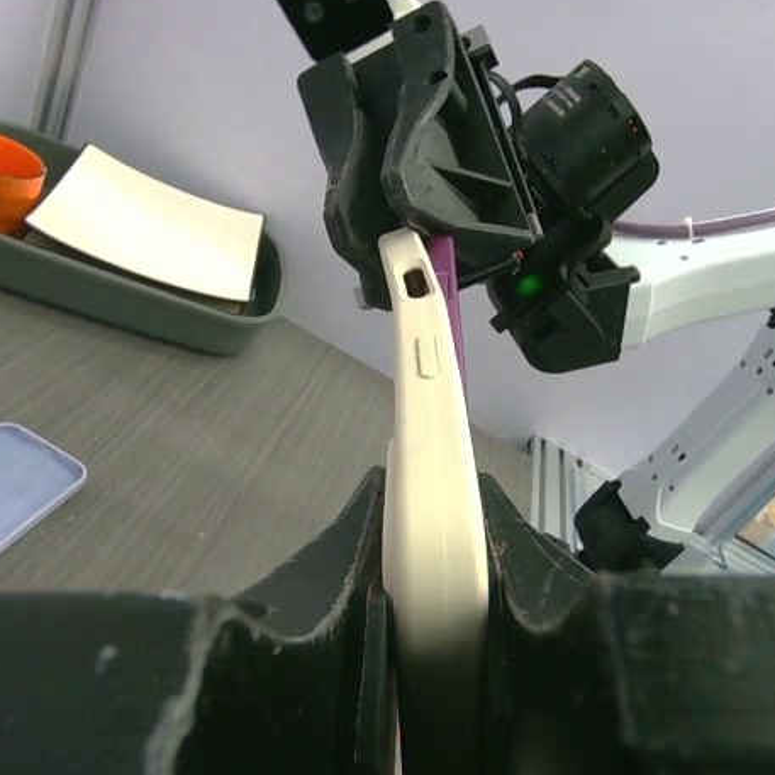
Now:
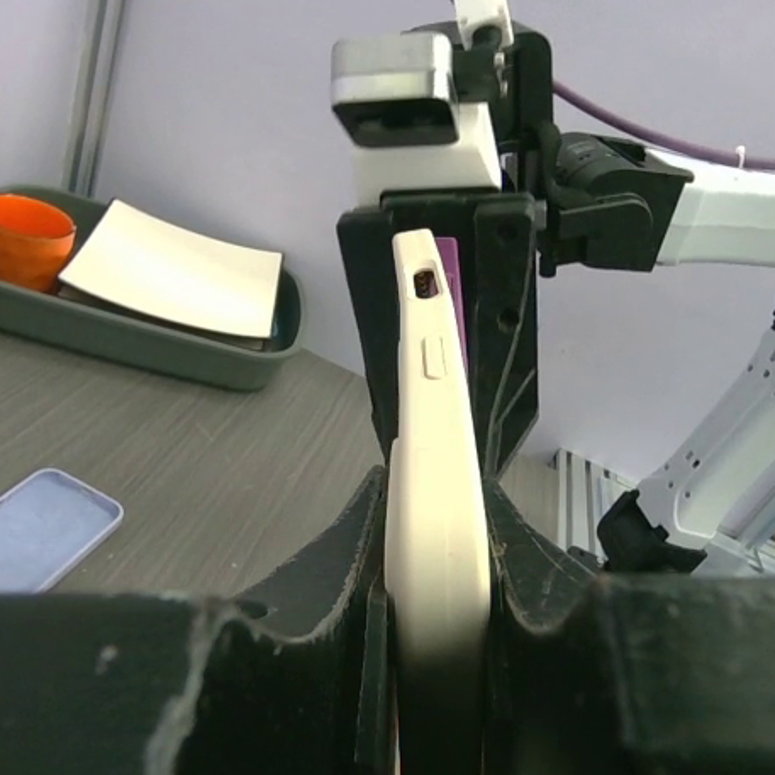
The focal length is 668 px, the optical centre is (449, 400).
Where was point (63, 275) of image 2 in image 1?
[30, 219]
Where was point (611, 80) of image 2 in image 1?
[615, 63]
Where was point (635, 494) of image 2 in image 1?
[616, 485]
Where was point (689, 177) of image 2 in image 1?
moved
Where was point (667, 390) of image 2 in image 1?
[645, 383]
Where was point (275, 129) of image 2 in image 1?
[264, 85]
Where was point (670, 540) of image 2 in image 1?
[651, 533]
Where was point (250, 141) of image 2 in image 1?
[237, 95]
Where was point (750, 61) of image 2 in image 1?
[756, 56]
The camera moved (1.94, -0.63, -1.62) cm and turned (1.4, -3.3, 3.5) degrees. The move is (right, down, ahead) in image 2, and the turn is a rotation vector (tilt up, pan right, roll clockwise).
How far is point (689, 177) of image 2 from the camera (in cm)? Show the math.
Same point in image 1: it moved, so can't triangulate
Depth by eye ≈ 35.4 cm
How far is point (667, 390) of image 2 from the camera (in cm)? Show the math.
Same point in image 1: (645, 383)
Lens distortion: small
Corrected for the turn = (645, 383) rotated by (-1.4, 3.3, -3.5) degrees = (686, 386)
Disparity in x = 686 − 667 = 19 px
Pixels from centre = 686 − 449 = 237 px
Depth = (focal length × move right − pixels from centre × move ahead) ÷ disparity = (668 × 1.94 − 237 × (-1.62)) ÷ 19 = (1295.92 − (-383.94)) ÷ 19 = 1679.86 ÷ 19 = 88.4 cm
